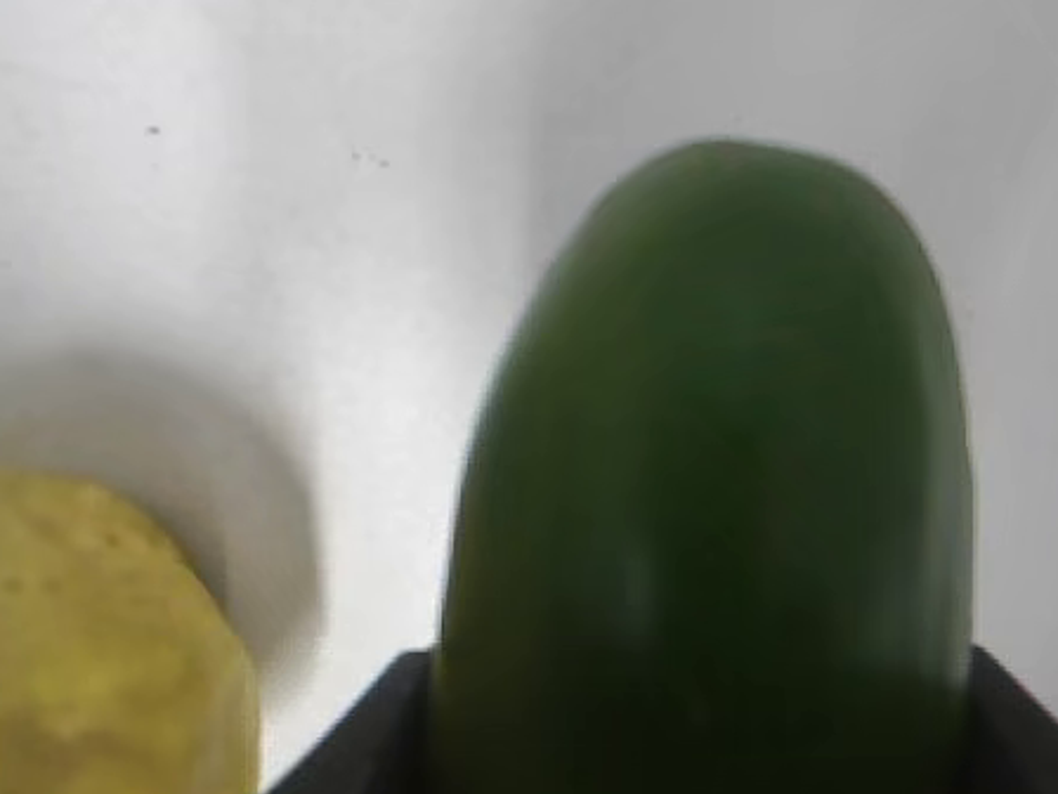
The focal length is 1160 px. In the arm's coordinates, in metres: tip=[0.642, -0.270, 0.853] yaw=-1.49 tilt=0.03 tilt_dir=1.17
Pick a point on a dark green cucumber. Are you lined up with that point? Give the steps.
Dark green cucumber: pixel (716, 502)
Going straight down, the gripper lands at: (686, 722)
Gap right in the picture ≈ 0.003 m
Gap up in the picture ≈ 0.036 m
Picture right, in the arm's axes = (cos(yaw), sin(yaw)) = (cos(-1.49), sin(-1.49)) = (0.081, -0.997)
Picture up, in the arm's axes = (-sin(yaw), cos(yaw)) = (0.997, 0.081)
Move = gap right × picture right + gap up × picture up = 0.003 × (0.081, -0.997) + 0.036 × (0.997, 0.081) = (0.036, 0.000) m
New position = tip + move = (0.642, -0.270) + (0.036, 0.000) = (0.678, -0.270) m
Length of the move = √(0.036² + 0.000²) = 0.036 m
Lined up (within 0.02 m)? 0.036 ≥ 0.02, so no
